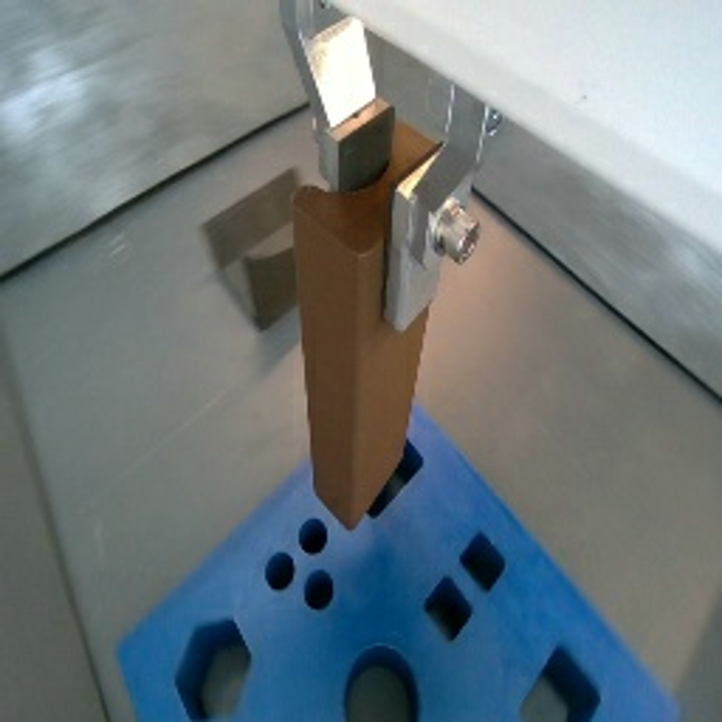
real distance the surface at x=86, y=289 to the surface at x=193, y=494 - 235 mm
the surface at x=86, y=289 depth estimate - 466 mm
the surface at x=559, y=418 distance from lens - 385 mm
